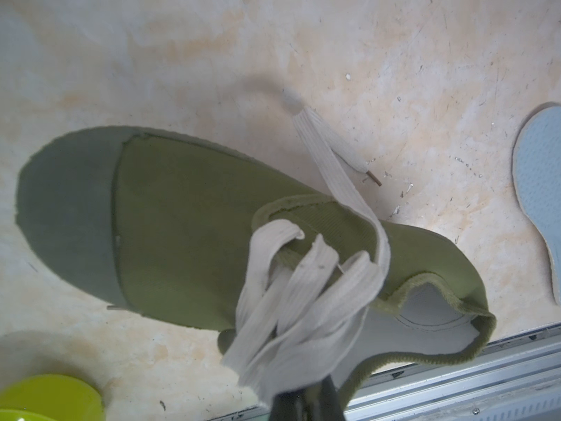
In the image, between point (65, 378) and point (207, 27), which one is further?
point (65, 378)

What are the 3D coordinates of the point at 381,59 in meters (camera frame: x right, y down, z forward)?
(0.078, -0.107, 0.180)

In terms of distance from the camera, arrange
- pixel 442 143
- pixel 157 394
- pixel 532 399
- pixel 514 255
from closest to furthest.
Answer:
pixel 442 143 → pixel 514 255 → pixel 157 394 → pixel 532 399

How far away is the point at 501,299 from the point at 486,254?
0.065 m

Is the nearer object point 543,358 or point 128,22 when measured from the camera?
point 128,22

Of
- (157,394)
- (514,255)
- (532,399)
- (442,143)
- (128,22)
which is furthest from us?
(532,399)

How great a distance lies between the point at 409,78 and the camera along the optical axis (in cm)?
18.4

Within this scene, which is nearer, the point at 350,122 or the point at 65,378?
the point at 350,122

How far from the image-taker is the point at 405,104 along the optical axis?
0.189 metres

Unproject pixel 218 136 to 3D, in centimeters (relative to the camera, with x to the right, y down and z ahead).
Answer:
(-4.7, -5.3, 19.0)

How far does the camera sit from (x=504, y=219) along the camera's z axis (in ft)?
0.718

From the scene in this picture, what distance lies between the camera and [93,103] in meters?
0.182

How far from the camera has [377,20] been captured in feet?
0.567

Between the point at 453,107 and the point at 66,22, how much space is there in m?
0.285

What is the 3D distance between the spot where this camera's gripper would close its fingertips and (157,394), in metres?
0.252

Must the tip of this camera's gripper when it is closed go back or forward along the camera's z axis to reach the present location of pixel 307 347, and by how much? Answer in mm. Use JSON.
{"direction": "back", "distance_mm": 21}

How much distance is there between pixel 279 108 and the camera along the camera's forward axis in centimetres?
18.6

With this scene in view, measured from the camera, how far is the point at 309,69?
0.590 ft

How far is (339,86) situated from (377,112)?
0.037 m

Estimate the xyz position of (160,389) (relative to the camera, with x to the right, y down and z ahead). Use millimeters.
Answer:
(-128, 181, 254)

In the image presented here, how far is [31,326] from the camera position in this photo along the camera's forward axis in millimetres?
227

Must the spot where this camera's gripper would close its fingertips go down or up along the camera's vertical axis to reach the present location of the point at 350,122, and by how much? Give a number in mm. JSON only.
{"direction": "up", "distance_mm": 121}

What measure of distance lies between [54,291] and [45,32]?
18.7 cm

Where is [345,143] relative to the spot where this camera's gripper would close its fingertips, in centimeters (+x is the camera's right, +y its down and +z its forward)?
(4.8, -10.6, 10.2)

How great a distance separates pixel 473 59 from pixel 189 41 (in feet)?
0.705

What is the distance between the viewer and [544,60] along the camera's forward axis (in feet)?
0.599

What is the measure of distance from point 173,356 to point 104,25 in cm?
26.5
